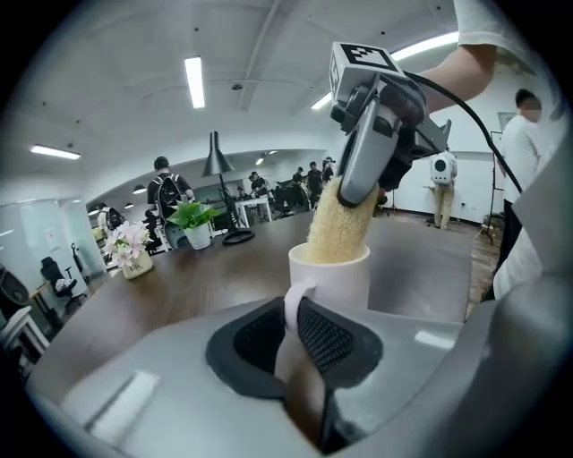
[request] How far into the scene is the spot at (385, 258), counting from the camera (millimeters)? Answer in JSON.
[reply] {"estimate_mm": 246}
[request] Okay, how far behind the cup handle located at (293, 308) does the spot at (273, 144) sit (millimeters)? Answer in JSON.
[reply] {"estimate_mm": 3276}
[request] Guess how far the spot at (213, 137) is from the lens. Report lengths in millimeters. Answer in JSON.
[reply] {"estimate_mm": 498}
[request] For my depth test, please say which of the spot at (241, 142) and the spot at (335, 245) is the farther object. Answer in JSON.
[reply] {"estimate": "spot at (241, 142)"}
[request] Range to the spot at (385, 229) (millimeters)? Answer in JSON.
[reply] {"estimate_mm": 388}
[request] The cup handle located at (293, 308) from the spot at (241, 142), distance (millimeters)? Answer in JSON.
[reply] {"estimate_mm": 3894}
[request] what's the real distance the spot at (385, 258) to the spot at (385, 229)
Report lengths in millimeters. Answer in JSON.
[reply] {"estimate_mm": 193}
